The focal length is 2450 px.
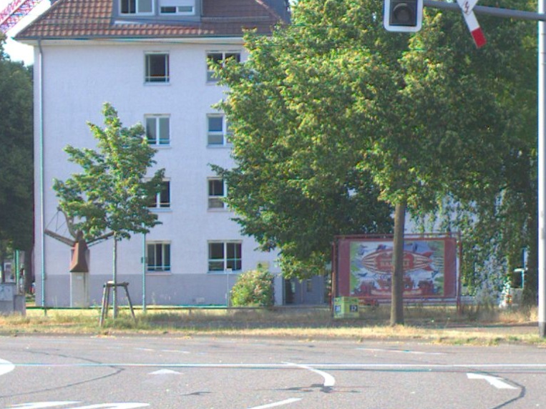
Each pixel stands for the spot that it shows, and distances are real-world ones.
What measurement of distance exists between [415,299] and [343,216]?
502 inches

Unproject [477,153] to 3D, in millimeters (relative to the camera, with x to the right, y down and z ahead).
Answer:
(4504, -1121, 53920)

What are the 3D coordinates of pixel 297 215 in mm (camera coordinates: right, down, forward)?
(706, 322, 70413)

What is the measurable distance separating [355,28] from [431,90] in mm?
3682

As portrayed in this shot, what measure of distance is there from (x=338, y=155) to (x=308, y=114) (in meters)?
1.21

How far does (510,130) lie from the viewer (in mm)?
55584

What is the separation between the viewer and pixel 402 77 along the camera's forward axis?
176ft

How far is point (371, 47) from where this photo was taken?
183ft

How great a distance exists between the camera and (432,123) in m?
55.1

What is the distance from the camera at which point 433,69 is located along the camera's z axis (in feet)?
175

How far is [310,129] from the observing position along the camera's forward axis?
191 feet

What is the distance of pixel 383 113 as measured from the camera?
176ft

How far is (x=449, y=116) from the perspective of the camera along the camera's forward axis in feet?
179

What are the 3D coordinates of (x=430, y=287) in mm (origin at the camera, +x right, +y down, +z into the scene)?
(4410, 2319, 68495)

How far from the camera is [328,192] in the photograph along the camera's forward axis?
226ft
